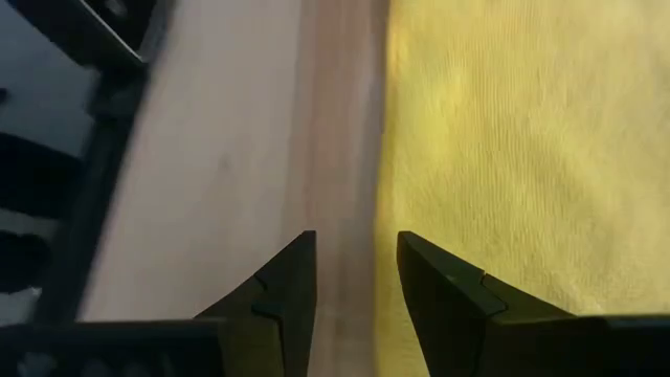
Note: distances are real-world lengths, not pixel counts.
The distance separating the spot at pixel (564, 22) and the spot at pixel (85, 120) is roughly 22 centimetres.
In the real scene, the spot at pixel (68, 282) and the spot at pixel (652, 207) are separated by 22 centimetres, point to point.
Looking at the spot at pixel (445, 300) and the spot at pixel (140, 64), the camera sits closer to the spot at pixel (445, 300).
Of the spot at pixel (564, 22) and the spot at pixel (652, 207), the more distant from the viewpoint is the spot at pixel (564, 22).
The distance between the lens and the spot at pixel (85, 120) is 14 centimetres.
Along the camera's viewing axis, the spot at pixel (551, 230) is 13 centimetres out.
